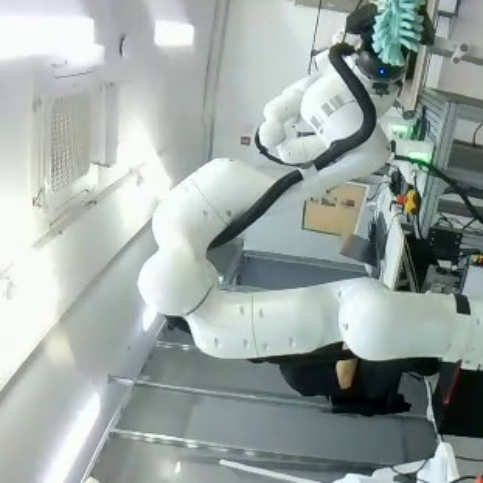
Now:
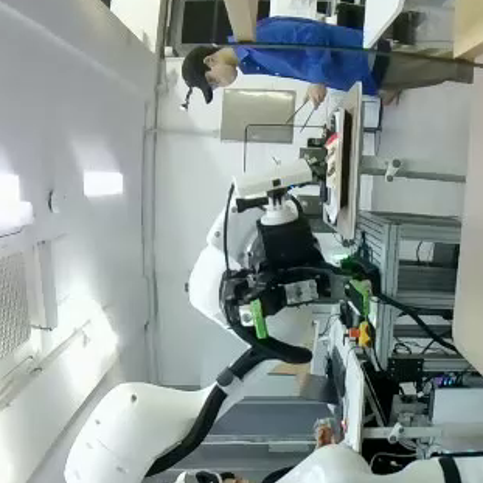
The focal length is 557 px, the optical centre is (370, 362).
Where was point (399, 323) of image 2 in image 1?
[445, 199]
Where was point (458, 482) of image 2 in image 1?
[468, 311]
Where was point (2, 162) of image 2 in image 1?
[78, 4]
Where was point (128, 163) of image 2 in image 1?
[200, 17]
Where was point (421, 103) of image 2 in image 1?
out of view
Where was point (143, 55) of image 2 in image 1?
out of view
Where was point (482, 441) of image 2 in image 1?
out of view
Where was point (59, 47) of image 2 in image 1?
out of view
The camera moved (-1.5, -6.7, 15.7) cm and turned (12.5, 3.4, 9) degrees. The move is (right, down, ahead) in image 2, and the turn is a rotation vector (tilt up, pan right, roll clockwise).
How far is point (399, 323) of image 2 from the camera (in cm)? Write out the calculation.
In image 1: (445, 199)
Lens distortion: too large to triangulate
Depth by eye ≈ 247.0 cm
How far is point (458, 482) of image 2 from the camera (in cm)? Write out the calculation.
In image 1: (468, 311)
Lens distortion: small
Corrected for the turn = (468, 311) rotated by (-12.5, -3.4, -9) degrees = (435, 420)
Shift in y = 420 - 482 = -62 px
Pixels from centre = 420 - 362 = 58 px
Depth = (focal length × move down - pixels from centre × move ahead) / shift = (557 × (-6.7) - 58 × 15.7) / (-62) = (-3731.9 - 910.6) / (-62) = -4642.5 / (-62) = 74.9 cm
